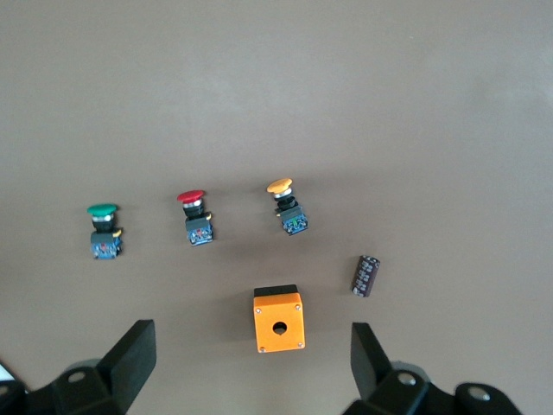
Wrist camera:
Query: Looking at this frame, how far are the fingertips from the green cap (cm)?
Result: 40.3 centimeters
Query: Looking at this frame, how far are the fingertips from the red button (cm)?
Result: 34.7 centimeters
